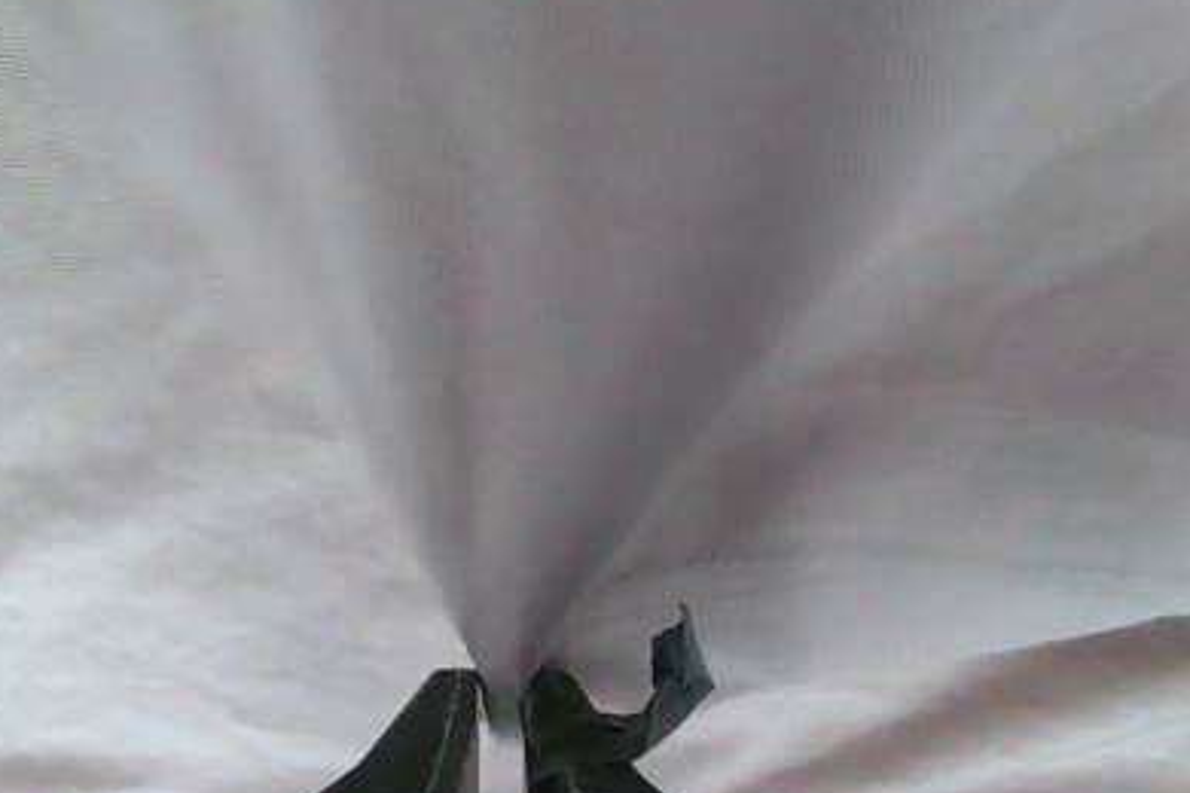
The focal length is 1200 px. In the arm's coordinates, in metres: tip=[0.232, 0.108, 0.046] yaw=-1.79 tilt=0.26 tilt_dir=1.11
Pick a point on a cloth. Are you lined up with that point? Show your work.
Cloth: at (456, 178)
Spot straight below the gripper: (556, 514)
Error right in the image ≈ -0.014 m
Error up in the image ≈ 0.048 m
Image right, in the arm's axes = (cos(yaw), sin(yaw)) = (cos(-1.79), sin(-1.79)) = (-0.217, -0.976)
Image up, in the arm's axes = (-sin(yaw), cos(yaw)) = (0.976, -0.217)
Move = error right · image right + error up · image up = -0.014 · (-0.217, -0.976) + 0.048 · (0.976, -0.217) = (0.050, 0.003) m
New position = tip + move = (0.232, 0.108) + (0.050, 0.003) = (0.282, 0.111) m
Length of the move = √(0.050² + 0.003²) = 0.050 m
Lined up (within 0.02 m)? 0.050 ≥ 0.02, so no
